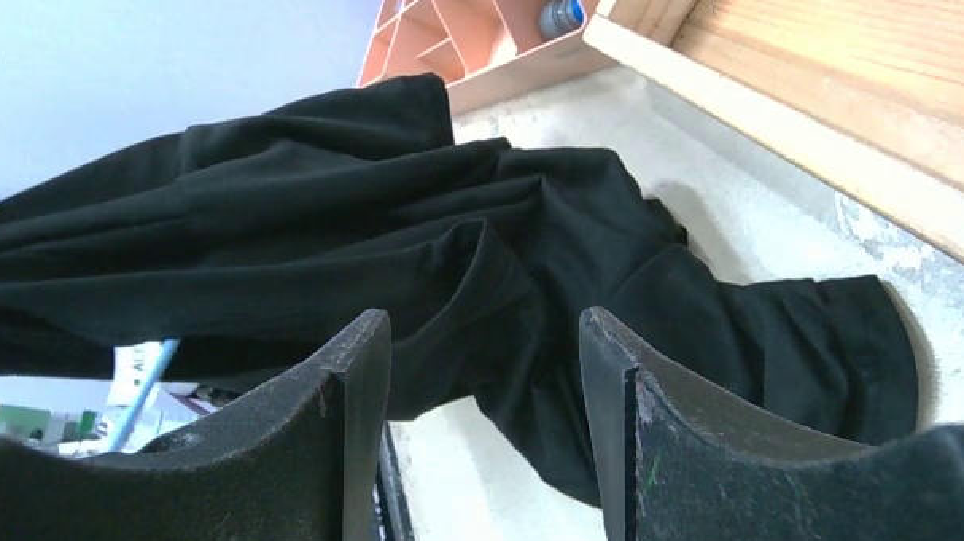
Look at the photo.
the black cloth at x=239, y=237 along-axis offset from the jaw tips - 7.5 cm
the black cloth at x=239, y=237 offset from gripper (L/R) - left by 9.6 cm
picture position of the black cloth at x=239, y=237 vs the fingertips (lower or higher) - higher
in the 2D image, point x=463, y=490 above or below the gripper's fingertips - below
